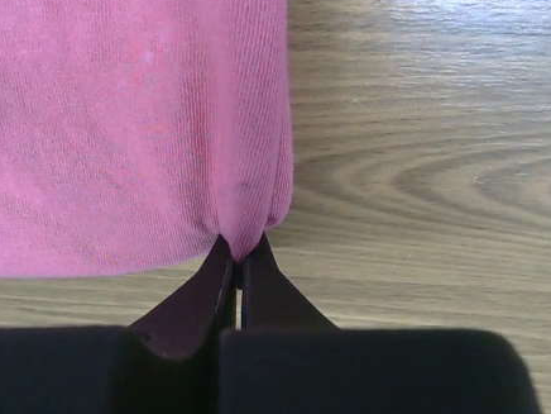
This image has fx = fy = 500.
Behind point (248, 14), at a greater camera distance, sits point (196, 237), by 2 inches.
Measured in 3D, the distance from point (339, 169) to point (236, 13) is 2 inches.
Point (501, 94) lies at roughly 4 inches from the camera.
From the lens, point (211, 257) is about 5 inches away.
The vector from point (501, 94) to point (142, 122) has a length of 3 inches.
